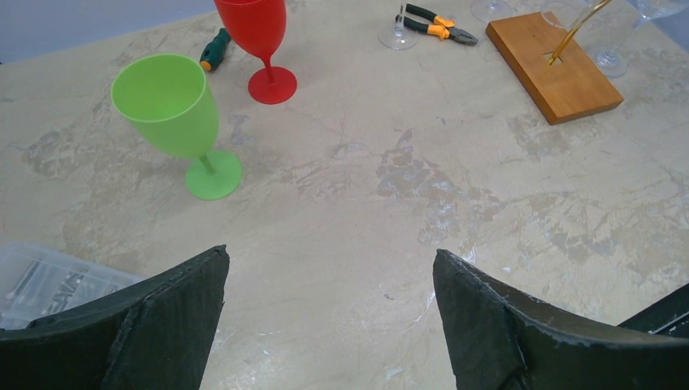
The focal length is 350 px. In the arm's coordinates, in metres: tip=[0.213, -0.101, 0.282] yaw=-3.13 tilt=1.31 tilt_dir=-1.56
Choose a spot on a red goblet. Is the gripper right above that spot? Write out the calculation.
Red goblet: pixel (254, 18)
Spot straight below the gripper: (335, 329)
Error right in the image ≈ -0.096 m
Error up in the image ≈ 0.310 m
Image right, in the arm's axes = (cos(yaw), sin(yaw)) = (cos(-3.13), sin(-3.13)) = (-1.000, -0.012)
Image up, in the arm's axes = (-sin(yaw), cos(yaw)) = (0.012, -1.000)
Move = error right × image right + error up × image up = -0.096 × (-1.000, -0.012) + 0.310 × (0.012, -1.000) = (0.100, -0.309) m
Target = tip + move = (0.213, -0.101) + (0.100, -0.309) = (0.313, -0.410) m
Length of the move = √(0.100² + (-0.309)²) = 0.325 m
Lined up (within 0.02 m)? 0.325 ≥ 0.02, so no
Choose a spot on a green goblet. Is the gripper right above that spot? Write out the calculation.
Green goblet: pixel (163, 101)
Spot straight below the gripper: (335, 329)
Error right in the image ≈ -0.186 m
Error up in the image ≈ 0.211 m
Image right, in the arm's axes = (cos(yaw), sin(yaw)) = (cos(-3.13), sin(-3.13)) = (-1.000, -0.012)
Image up, in the arm's axes = (-sin(yaw), cos(yaw)) = (0.012, -1.000)
Move = error right × image right + error up × image up = -0.186 × (-1.000, -0.012) + 0.211 × (0.012, -1.000) = (0.189, -0.209) m
Target = tip + move = (0.213, -0.101) + (0.189, -0.209) = (0.402, -0.310) m
Length of the move = √(0.189² + (-0.209)²) = 0.282 m
Lined up (within 0.02 m)? 0.282 ≥ 0.02, so no
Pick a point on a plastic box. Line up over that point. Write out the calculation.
Plastic box: pixel (51, 282)
Spot straight below the gripper: (335, 329)
Error right in the image ≈ -0.305 m
Error up in the image ≈ 0.041 m
Image right, in the arm's axes = (cos(yaw), sin(yaw)) = (cos(-3.13), sin(-3.13)) = (-1.000, -0.012)
Image up, in the arm's axes = (-sin(yaw), cos(yaw)) = (0.012, -1.000)
Move = error right × image right + error up × image up = -0.305 × (-1.000, -0.012) + 0.041 × (0.012, -1.000) = (0.305, -0.037) m
Target = tip + move = (0.213, -0.101) + (0.305, -0.037) = (0.518, -0.138) m
Length of the move = √(0.305² + (-0.037)²) = 0.307 m
Lined up to begin with (within 0.02 m)? 0.307 ≥ 0.02, so no
